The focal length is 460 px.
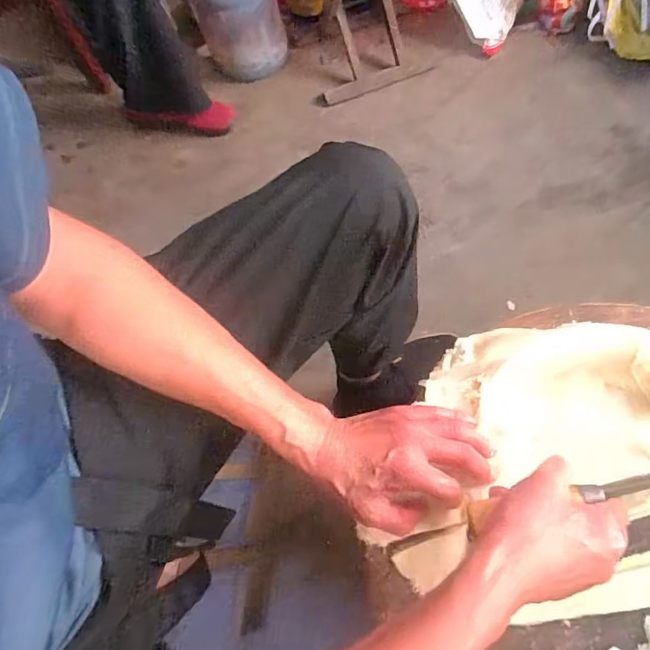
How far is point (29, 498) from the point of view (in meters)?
0.260

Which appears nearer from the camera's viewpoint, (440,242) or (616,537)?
(616,537)

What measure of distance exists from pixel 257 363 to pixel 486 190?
0.675 meters

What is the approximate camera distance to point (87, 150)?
1004 mm

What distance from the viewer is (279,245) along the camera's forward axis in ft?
1.225

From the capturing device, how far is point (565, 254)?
0.809m

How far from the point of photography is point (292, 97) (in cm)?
99.1

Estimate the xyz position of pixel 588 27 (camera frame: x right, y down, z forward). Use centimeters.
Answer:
(56.5, -64.2, 86.1)

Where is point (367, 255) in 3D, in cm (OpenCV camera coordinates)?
(3.8, -6.0, 37.5)

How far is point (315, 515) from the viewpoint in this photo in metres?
0.725

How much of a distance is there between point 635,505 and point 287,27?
1.080m

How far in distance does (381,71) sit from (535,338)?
2.584 feet

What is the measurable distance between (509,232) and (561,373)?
50.8cm

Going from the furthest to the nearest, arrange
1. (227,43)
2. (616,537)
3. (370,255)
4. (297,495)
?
(227,43) → (297,495) → (370,255) → (616,537)

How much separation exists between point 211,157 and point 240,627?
0.803 metres

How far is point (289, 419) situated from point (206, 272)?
0.137 meters

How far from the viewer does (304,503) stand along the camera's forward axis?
2.394 ft

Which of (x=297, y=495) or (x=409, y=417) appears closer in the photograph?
(x=409, y=417)

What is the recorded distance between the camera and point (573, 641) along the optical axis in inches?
14.61

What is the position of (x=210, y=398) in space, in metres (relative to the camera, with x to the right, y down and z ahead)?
(-0.083, 0.052, 0.377)

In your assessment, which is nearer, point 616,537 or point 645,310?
point 616,537

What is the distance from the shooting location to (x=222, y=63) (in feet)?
3.230

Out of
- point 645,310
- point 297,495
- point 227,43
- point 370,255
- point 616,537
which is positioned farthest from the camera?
point 227,43
